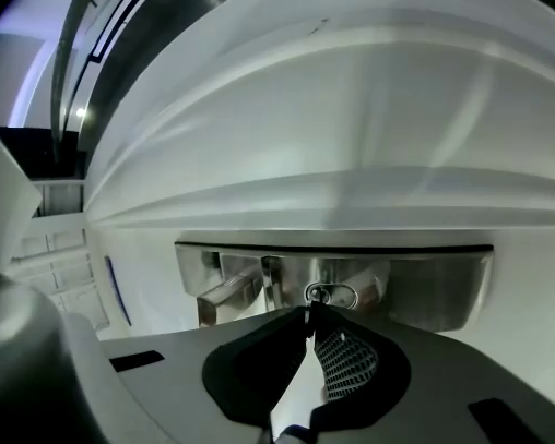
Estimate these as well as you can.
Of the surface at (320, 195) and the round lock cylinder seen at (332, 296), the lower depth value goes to the surface at (320, 195).
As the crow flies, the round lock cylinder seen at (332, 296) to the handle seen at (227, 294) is eight centimetres.
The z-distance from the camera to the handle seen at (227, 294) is thirteen centimetres.
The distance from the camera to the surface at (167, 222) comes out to sixteen centimetres.
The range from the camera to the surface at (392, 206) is seven centimetres.
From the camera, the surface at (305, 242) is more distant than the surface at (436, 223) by seven centimetres.
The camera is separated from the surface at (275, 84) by seven centimetres.
